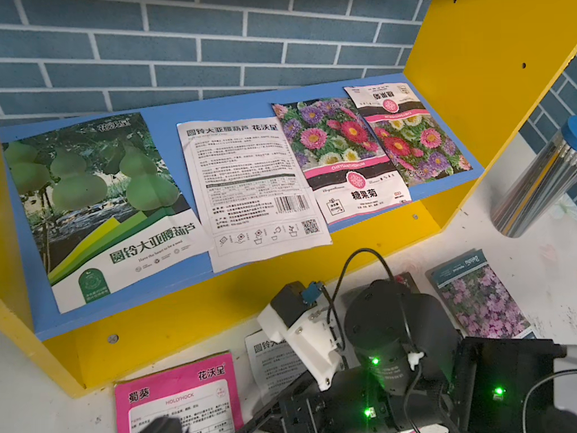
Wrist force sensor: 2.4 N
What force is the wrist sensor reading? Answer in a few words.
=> 2.4 N
The purple flower packet at 482,300 — depth?
=> 51.9 cm
distance from camera to the green gourd bag at 95,194?
=> 36.0 cm
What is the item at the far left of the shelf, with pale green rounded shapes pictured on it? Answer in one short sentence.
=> It is a packet with gourds pictured on it.
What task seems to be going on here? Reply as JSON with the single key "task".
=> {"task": "sorting or arranging seed packets on a shelf"}
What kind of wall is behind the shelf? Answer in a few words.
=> A blue-grey brick-pattern wall
